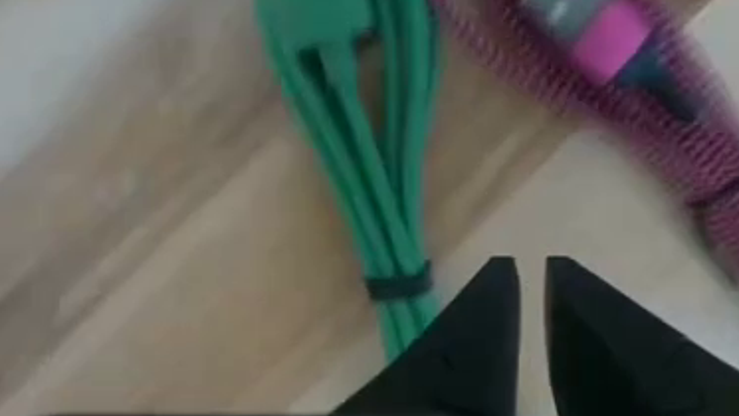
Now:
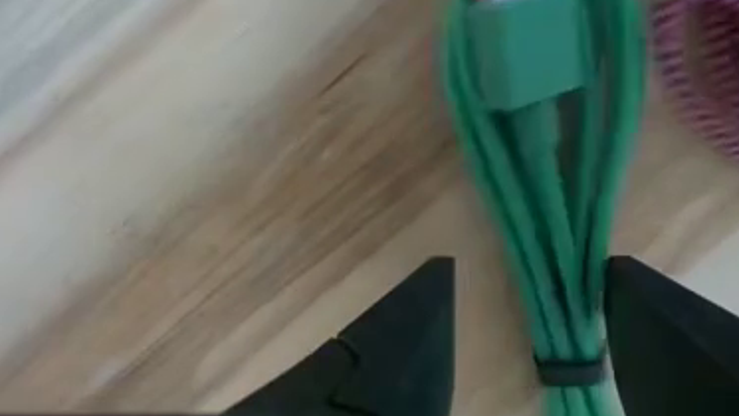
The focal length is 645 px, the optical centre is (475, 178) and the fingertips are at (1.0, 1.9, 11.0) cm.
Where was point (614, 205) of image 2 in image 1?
[417, 135]
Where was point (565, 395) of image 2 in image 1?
[392, 308]
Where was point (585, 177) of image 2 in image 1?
[391, 110]
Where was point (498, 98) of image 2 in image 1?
[296, 40]
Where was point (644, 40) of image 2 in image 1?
out of view
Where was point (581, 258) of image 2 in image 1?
[396, 187]
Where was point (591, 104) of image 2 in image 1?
[388, 45]
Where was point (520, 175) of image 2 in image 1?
[333, 112]
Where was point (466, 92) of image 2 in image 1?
[277, 39]
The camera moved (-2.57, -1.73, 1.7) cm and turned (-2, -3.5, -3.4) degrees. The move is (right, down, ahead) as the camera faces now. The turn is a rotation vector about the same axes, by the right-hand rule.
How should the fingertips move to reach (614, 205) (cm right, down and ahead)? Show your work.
Match in image 1: (417, 135)
Lens distortion: small
Corrected for the turn = (417, 135) rotated by (2, 3.5, 3.4) degrees = (460, 110)
Parallax in x = 460 - 614 = -154 px
Pixels from centre = 460 - 475 = -15 px
Depth = (focal length * move right - pixels from centre * move ahead) / parallax = (645 * (-2.57) - (-15) * 1.7) / (-154) = (-1657.65 - (-25.5)) / (-154) = -1632.15 / (-154) = 10.6 cm
Right of the camera = (x - centre x) * depth / focal length = (614 - 475) * 10.6 / 645 = 2.3 cm
Down from the camera = (y - centre y) * depth / focal length = (205 - 178) * 10.6 / 645 = 0.4 cm
From the fingertips = (right, down, depth) - fingertips = (2.3, 0.4, 10.6) - (1.0, 1.9, 11.0) = (1.3, -1.5, -0.4) cm
Is that point where the fingertips would close? maybe
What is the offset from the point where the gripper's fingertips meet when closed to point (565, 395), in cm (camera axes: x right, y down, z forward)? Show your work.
Match in image 1: (392, 308)
Lens distortion: small
Corrected for the turn = (392, 308) rotated by (2, 3.5, 3.4) degrees = (425, 280)
Parallax in x = 425 - 565 = -140 px
Pixels from centre = 425 - 475 = -50 px
Depth = (focal length * move right - pixels from centre * move ahead) / parallax = (645 * (-2.57) - (-50) * 1.7) / (-140) = (-1657.65 - (-85)) / (-140) = -1572.65 / (-140) = 11.2 cm
Right of the camera = (x - centre x) * depth / focal length = (565 - 475) * 11.2 / 645 = 1.6 cm
Down from the camera = (y - centre y) * depth / focal length = (395 - 178) * 11.2 / 645 = 3.8 cm
From the fingertips = (right, down, depth) - fingertips = (1.6, 3.8, 11.2) - (1.0, 1.9, 11.0) = (0.6, 1.9, 0.2) cm
Is that point where the fingertips would close? no
